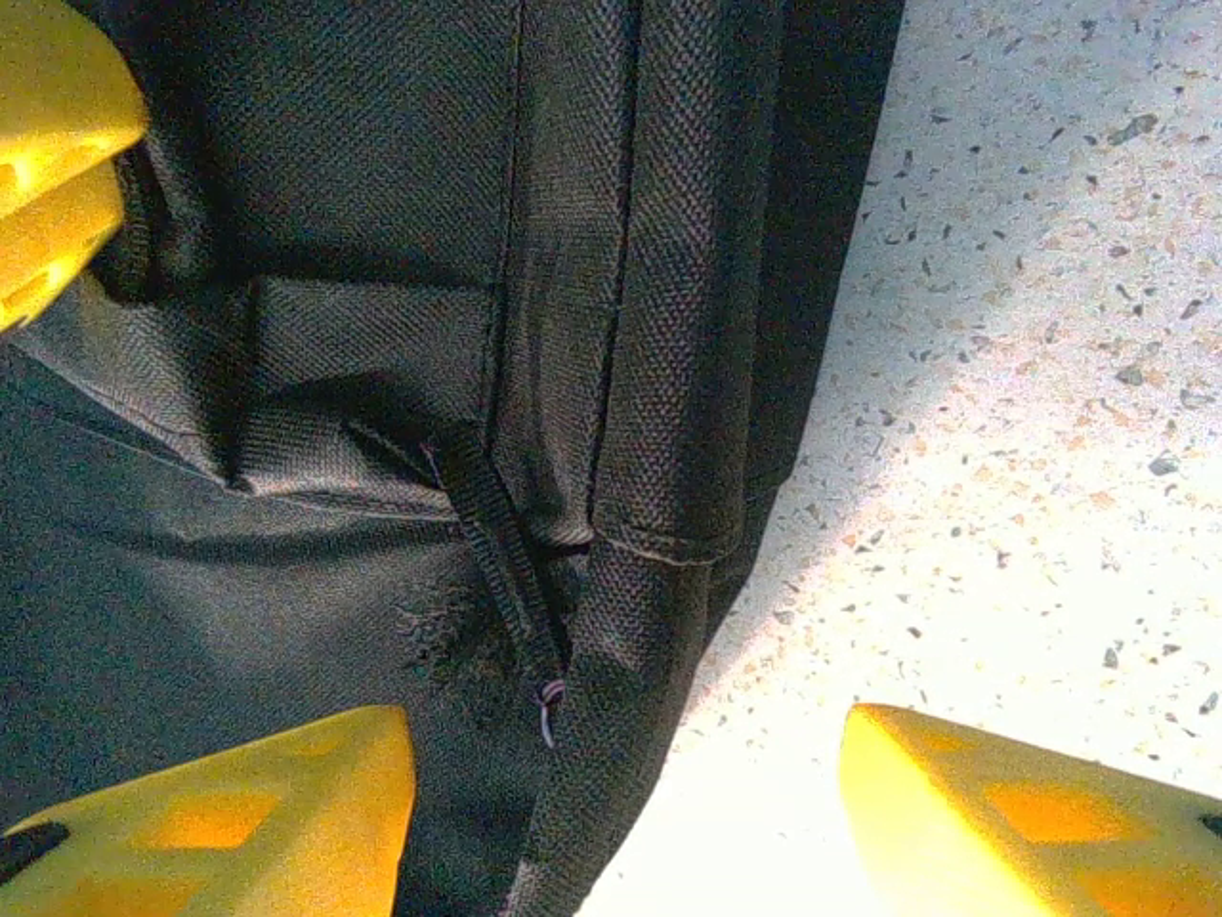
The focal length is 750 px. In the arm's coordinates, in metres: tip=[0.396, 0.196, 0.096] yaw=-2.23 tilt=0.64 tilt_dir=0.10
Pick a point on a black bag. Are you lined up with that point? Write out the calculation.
Black bag: pixel (413, 409)
Where the gripper would land if it went straight down: (678, 704)
Offset right in the image ≈ -0.060 m
Offset up in the image ≈ 0.046 m
Image right, in the arm's axes = (cos(yaw), sin(yaw)) = (cos(-2.23), sin(-2.23)) = (-0.612, -0.790)
Image up, in the arm's axes = (-sin(yaw), cos(yaw)) = (0.790, -0.612)
Move = offset right × image right + offset up × image up = -0.060 × (-0.612, -0.790) + 0.046 × (0.790, -0.612) = (0.073, 0.019) m
Goal = tip + move = (0.396, 0.196) + (0.073, 0.019) = (0.469, 0.215) m
Length of the move = √(0.073² + 0.019²) = 0.075 m
Lined up (within 0.02 m)? 0.075 ≥ 0.02, so no
